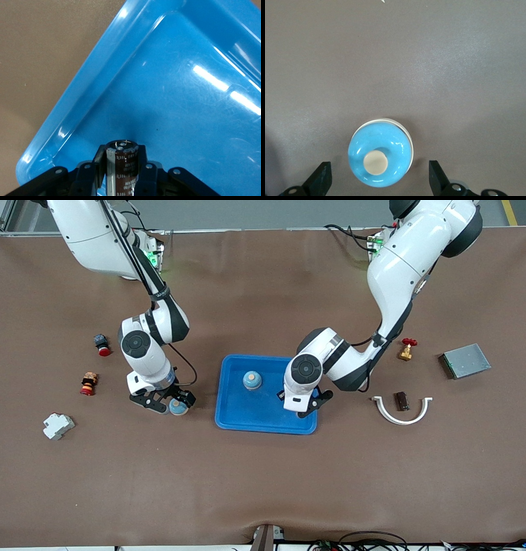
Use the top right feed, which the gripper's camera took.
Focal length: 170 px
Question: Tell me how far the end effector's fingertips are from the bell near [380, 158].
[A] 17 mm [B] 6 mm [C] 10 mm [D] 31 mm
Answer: [D] 31 mm

